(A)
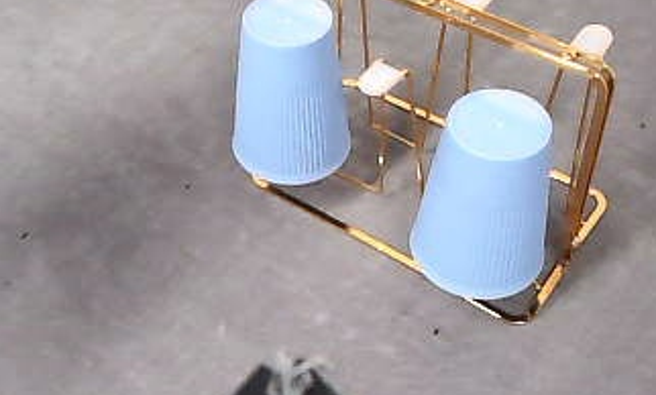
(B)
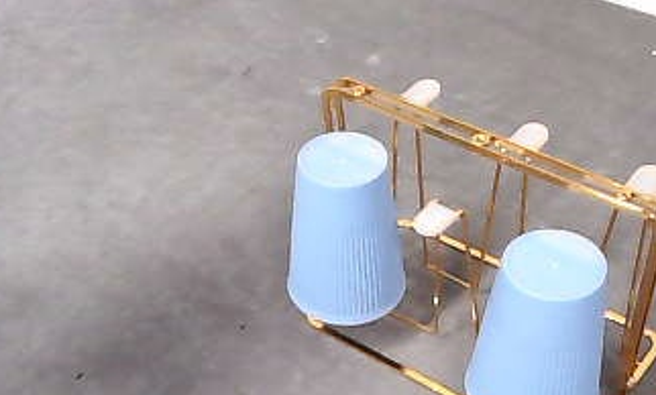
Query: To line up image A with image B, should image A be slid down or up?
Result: down
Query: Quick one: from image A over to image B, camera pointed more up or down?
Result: up
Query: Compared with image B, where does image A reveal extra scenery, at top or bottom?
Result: bottom
